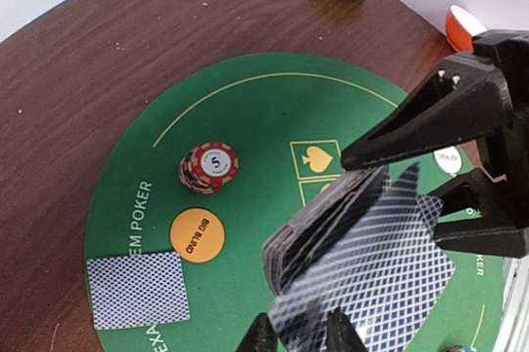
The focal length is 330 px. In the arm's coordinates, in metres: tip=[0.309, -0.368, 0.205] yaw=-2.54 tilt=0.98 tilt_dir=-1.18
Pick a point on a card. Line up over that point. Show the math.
Card: at (367, 285)
Spot straight below the gripper: (240, 325)
Gap right in the picture ≈ 0.025 m
Gap up in the picture ≈ 0.014 m
Picture right, in the arm's axes = (cos(yaw), sin(yaw)) = (cos(-2.54), sin(-2.54)) = (-0.824, -0.566)
Picture up, in the arm's axes = (-sin(yaw), cos(yaw)) = (0.566, -0.824)
Move = gap right × picture right + gap up × picture up = 0.025 × (-0.824, -0.566) + 0.014 × (0.566, -0.824) = (-0.013, -0.026) m
Target = tip + move = (0.309, -0.368) + (-0.013, -0.026) = (0.296, -0.394) m
Length of the move = √((-0.013)² + (-0.026)²) = 0.029 m
Already lined up (within 0.02 m)? 0.029 ≥ 0.02, so no
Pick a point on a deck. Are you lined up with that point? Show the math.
Deck: at (313, 226)
Spot straight below the gripper: (240, 325)
Gap right in the picture ≈ 0.004 m
Gap up in the picture ≈ 0.035 m
Picture right, in the arm's axes = (cos(yaw), sin(yaw)) = (cos(-2.54), sin(-2.54)) = (-0.824, -0.566)
Picture up, in the arm's axes = (-sin(yaw), cos(yaw)) = (0.566, -0.824)
Move = gap right × picture right + gap up × picture up = 0.004 × (-0.824, -0.566) + 0.035 × (0.566, -0.824) = (0.017, -0.031) m
Target = tip + move = (0.309, -0.368) + (0.017, -0.031) = (0.326, -0.399) m
Length of the move = √(0.017² + (-0.031)²) = 0.035 m
Lined up (within 0.02 m)? 0.035 ≥ 0.02, so no
